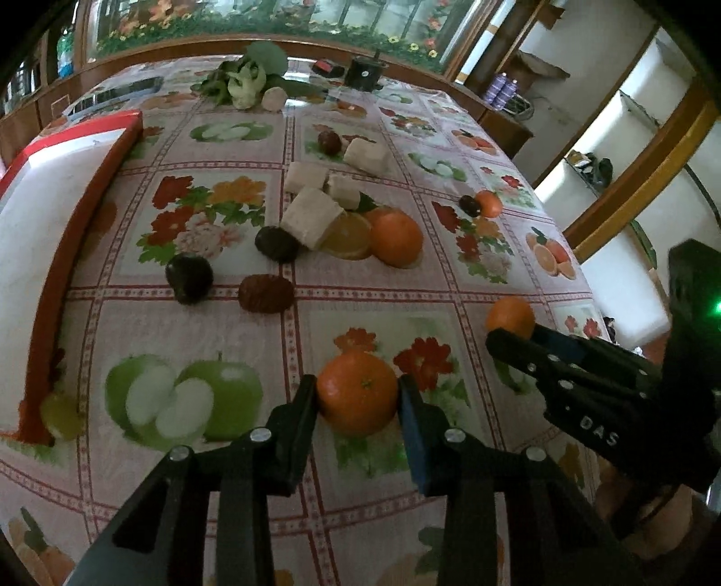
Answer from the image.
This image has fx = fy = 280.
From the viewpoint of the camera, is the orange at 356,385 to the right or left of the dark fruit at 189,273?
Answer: right
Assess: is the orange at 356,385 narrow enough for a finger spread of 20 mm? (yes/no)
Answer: No.
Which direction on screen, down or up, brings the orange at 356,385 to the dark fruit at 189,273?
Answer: up
